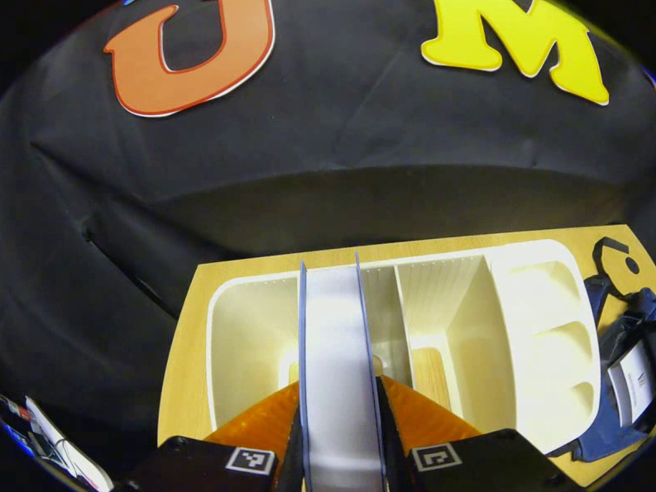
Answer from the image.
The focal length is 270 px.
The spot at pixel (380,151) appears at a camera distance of 342 millimeters.
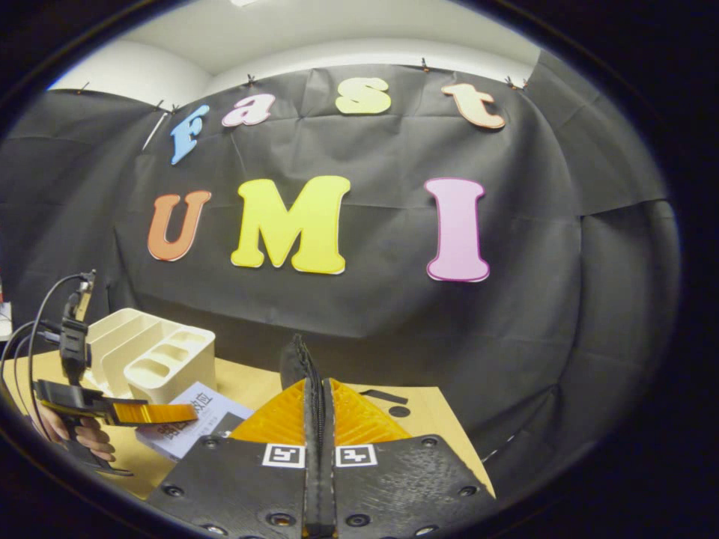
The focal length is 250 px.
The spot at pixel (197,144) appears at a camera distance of 730 millimeters.
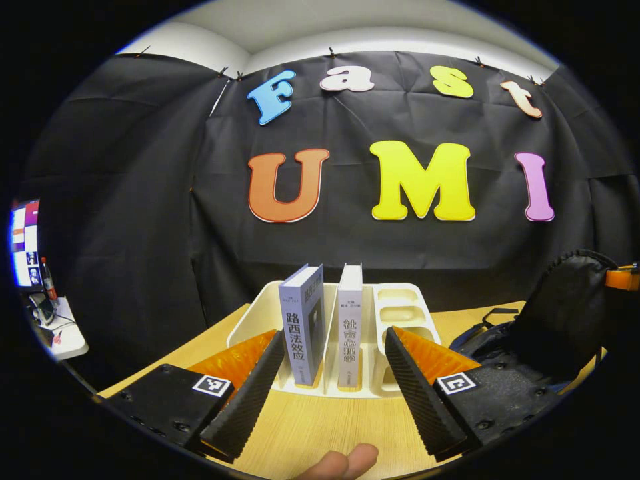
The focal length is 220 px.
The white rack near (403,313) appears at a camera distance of 384 millimeters.
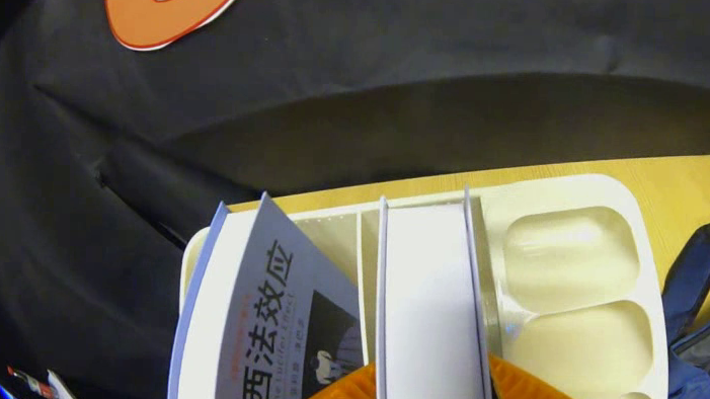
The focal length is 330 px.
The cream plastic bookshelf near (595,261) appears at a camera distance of 168 millimeters.
